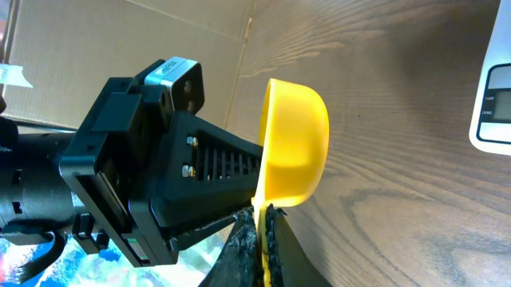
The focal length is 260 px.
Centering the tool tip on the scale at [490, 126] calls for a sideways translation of 17.0 centimetres right.
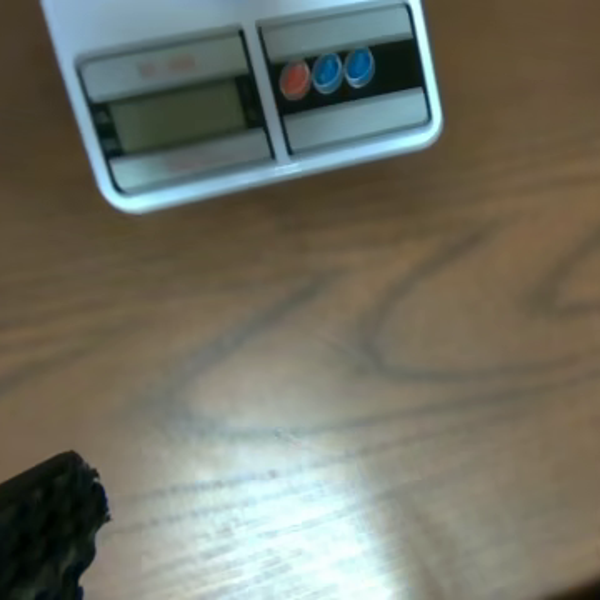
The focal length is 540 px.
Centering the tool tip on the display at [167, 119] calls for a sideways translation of 7.8 centimetres left.
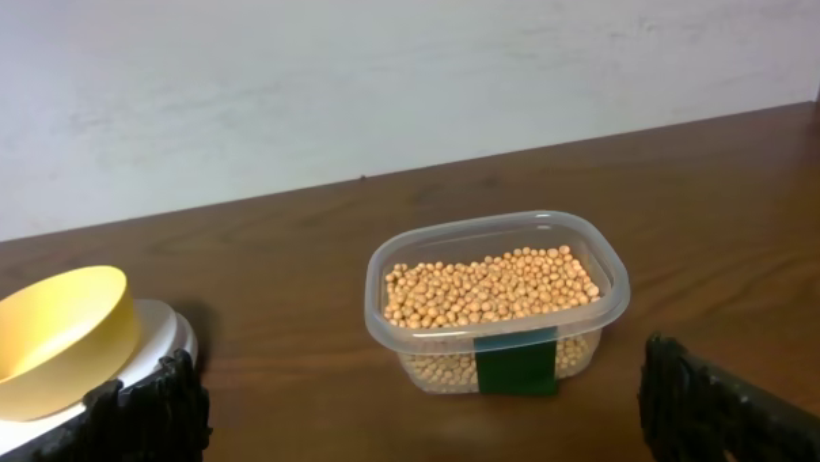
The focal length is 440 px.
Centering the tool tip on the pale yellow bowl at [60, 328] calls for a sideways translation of 27.4 centimetres left.
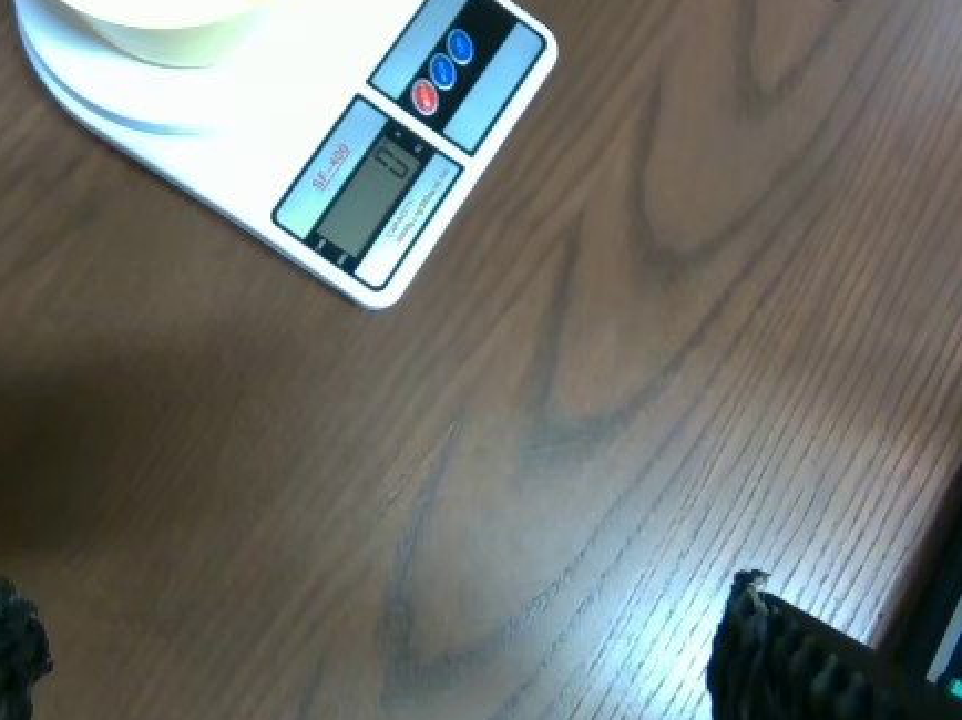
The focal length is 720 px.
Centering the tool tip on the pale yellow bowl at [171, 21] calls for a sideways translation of 7.0 centimetres left.
